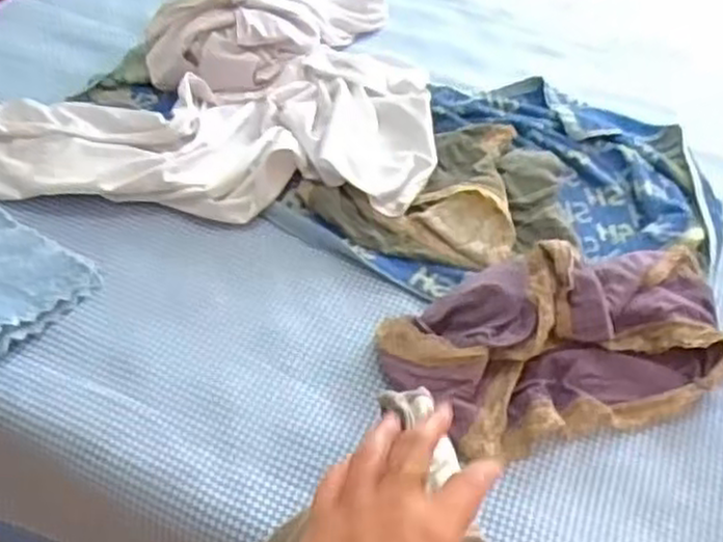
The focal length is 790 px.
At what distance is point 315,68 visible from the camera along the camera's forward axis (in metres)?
0.759

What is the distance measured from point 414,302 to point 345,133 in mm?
171

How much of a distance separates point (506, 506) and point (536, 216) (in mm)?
264

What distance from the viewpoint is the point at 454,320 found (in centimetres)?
57.2

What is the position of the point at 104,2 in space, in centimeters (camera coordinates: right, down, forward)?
(-29.1, -30.3, 87.9)

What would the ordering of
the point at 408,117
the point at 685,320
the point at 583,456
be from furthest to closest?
the point at 408,117
the point at 685,320
the point at 583,456

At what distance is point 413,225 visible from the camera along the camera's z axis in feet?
2.135

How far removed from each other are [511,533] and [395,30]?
0.614 meters

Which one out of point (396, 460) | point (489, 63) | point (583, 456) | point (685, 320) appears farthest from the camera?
point (489, 63)

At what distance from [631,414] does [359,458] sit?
23.5 centimetres

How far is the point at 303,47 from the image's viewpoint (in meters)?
0.773

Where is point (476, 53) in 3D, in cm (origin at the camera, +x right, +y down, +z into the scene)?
(12.2, -23.4, 87.1)

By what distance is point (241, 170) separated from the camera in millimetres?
651

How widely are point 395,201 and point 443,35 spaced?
333mm

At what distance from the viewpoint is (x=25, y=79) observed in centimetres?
75.3

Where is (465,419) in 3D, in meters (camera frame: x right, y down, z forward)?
(0.068, 0.098, 0.522)

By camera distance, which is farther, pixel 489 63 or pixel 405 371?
pixel 489 63

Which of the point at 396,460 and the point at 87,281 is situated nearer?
the point at 396,460

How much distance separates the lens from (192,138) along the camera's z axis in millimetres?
680

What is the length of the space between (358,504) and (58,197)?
0.374 metres

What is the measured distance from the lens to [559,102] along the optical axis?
0.805 meters

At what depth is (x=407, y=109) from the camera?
29.07 inches

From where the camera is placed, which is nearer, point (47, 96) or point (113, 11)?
point (47, 96)
